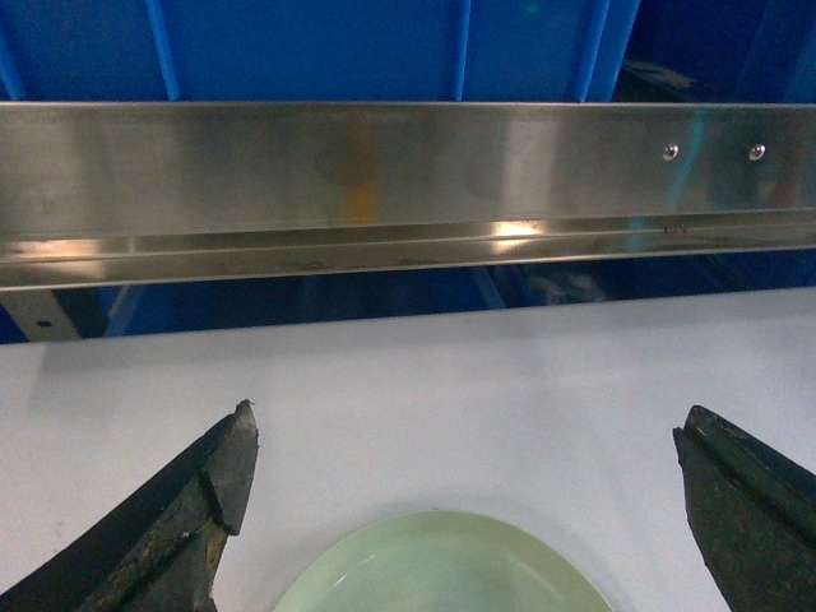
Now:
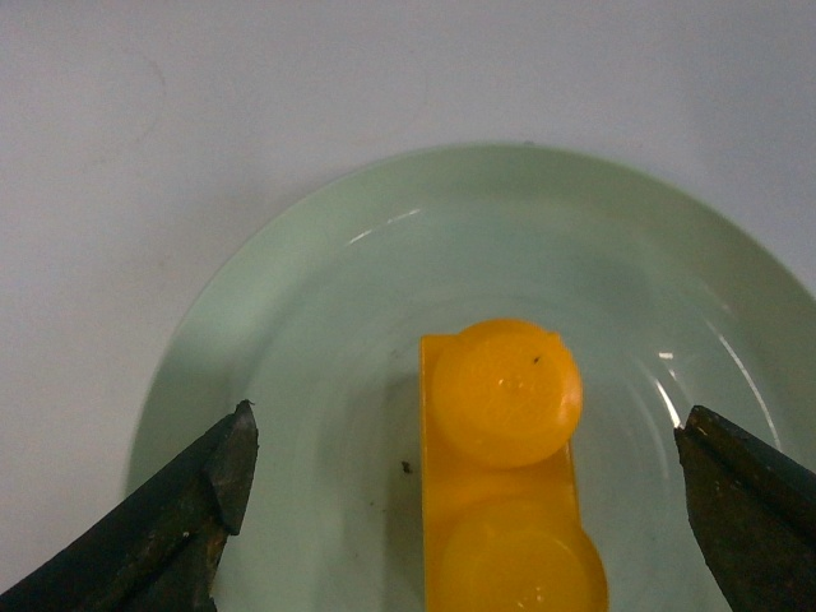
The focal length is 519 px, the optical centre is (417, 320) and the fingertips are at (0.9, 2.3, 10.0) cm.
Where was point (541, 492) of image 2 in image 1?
out of view
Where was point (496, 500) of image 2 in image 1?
out of view
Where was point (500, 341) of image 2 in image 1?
out of view
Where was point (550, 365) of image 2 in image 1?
out of view
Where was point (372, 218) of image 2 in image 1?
[347, 566]
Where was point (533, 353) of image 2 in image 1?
out of view
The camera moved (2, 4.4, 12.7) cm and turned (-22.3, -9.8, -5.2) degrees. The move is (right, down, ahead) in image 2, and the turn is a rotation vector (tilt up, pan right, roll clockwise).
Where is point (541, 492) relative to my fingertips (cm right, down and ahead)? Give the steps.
Match in image 1: out of view, so can't triangulate
Depth by eye ≈ 9.0 cm
Right of the camera = (x - centre x) × depth / focal length = (541 - 417) × 9.0 / 519 = 2.2 cm
Down from the camera = (y - centre y) × depth / focal length = (492 - 320) × 9.0 / 519 = 3.0 cm
Offset = (right, down, depth) - fingertips = (2.2, 3.0, 9.0) - (0.9, 2.3, 10.0) = (1.3, 0.7, -1.0) cm
Between the fingers? yes
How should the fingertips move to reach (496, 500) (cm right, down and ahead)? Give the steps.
Match in image 1: out of view, so can't triangulate
Depth by eye ≈ 9.2 cm
Right of the camera = (x - centre x) × depth / focal length = (496 - 417) × 9.2 / 519 = 1.4 cm
Down from the camera = (y - centre y) × depth / focal length = (500 - 320) × 9.2 / 519 = 3.2 cm
Offset = (right, down, depth) - fingertips = (1.4, 3.2, 9.2) - (0.9, 2.3, 10.0) = (0.5, 0.9, -0.8) cm
Between the fingers? yes
